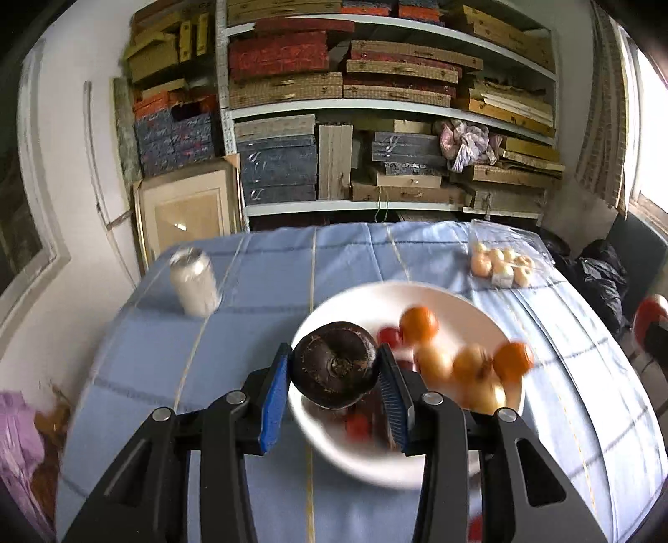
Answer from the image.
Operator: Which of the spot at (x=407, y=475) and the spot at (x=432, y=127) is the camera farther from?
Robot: the spot at (x=432, y=127)
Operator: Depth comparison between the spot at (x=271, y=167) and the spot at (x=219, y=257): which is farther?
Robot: the spot at (x=271, y=167)
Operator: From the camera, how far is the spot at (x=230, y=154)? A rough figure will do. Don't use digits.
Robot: forty-two inches
